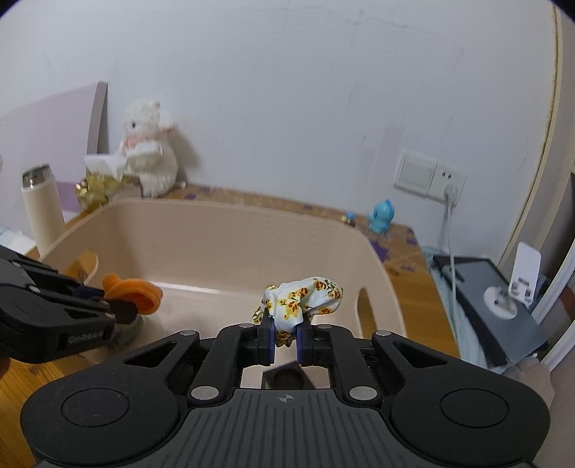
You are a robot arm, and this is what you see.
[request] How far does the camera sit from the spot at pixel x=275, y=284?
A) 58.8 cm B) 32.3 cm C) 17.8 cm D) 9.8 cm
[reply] B)
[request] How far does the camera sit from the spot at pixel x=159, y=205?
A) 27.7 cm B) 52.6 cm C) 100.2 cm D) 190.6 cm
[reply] A)
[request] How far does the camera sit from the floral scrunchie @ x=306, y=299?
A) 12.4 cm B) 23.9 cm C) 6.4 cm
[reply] A)
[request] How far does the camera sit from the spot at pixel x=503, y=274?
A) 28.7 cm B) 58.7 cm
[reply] B)
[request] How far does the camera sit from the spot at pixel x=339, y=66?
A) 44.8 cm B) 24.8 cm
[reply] A)
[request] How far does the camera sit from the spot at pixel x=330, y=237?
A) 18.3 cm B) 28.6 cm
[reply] B)
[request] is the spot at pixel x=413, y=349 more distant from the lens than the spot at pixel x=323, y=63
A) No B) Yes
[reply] A)
